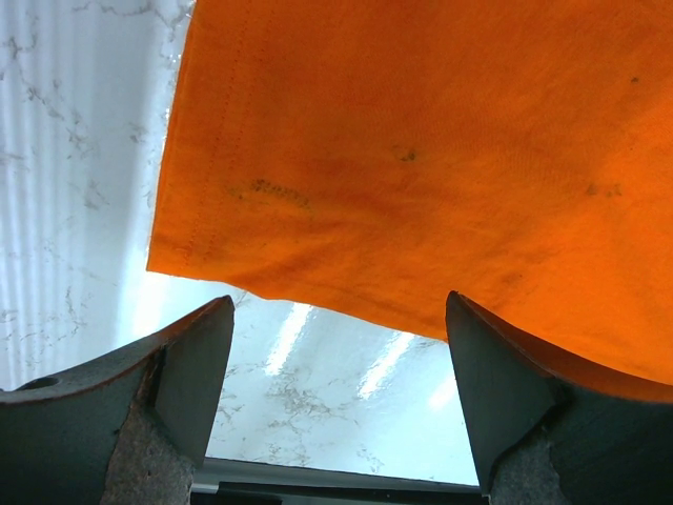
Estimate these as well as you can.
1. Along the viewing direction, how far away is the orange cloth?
5.8 in
